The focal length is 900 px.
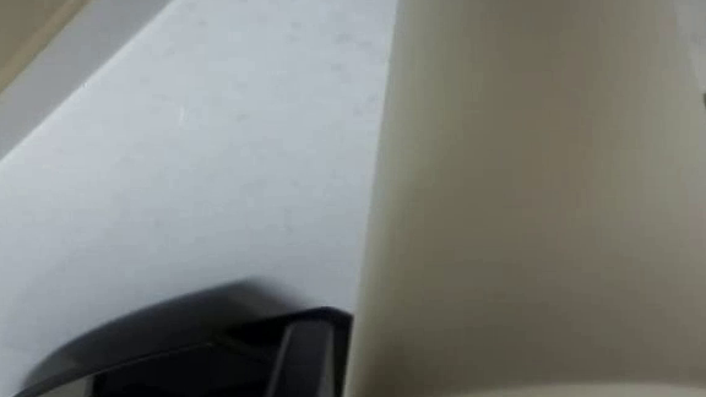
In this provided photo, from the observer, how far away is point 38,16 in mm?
456

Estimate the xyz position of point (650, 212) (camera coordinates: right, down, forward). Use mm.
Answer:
(50, 2, 149)

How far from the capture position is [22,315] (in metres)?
0.499

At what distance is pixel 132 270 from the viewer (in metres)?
0.447

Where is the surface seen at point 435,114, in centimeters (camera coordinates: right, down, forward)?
(1.6, -1.6, 17.5)

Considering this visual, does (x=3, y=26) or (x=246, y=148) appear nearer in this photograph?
(x=246, y=148)

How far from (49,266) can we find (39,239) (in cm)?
2.9

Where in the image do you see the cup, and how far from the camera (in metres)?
(553,159), 0.155 metres

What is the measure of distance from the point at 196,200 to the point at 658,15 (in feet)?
0.793

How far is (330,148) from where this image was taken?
0.350 meters

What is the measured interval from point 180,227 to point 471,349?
11.19 inches

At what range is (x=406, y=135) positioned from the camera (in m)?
0.181

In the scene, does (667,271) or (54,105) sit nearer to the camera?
(667,271)

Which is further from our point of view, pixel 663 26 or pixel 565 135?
pixel 663 26

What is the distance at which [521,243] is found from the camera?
147 millimetres

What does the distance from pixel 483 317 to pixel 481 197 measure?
0.93 inches

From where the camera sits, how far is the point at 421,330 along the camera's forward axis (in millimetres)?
149

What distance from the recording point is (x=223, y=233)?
1.348ft
